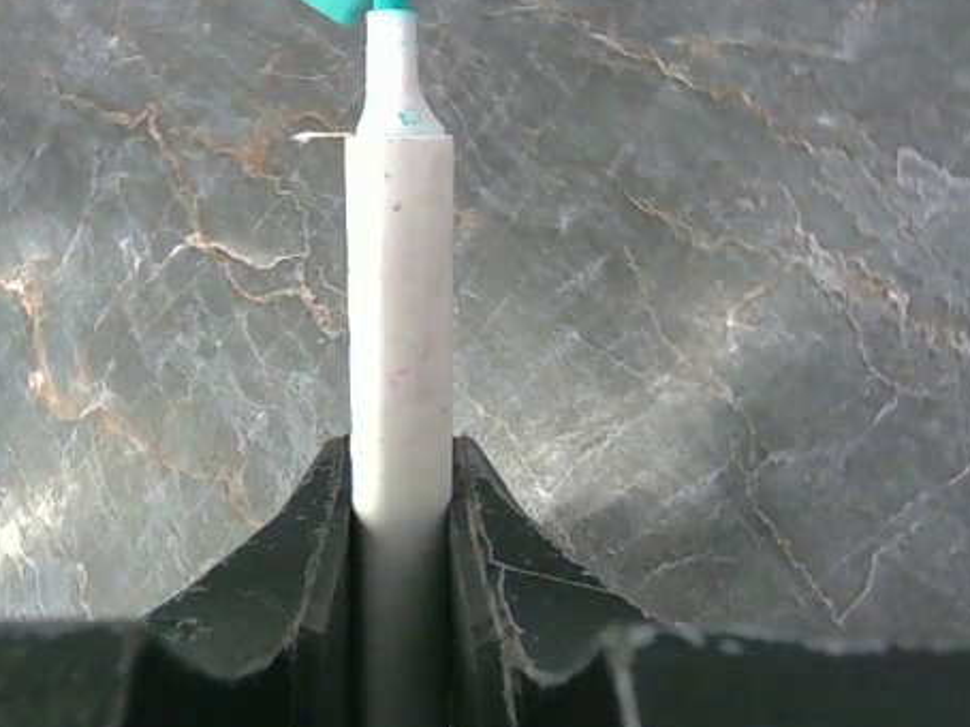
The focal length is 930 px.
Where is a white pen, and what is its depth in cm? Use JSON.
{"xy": [396, 150], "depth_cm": 10.0}
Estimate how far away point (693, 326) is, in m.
0.17
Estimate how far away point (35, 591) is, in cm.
24.6
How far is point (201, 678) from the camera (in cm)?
4.2
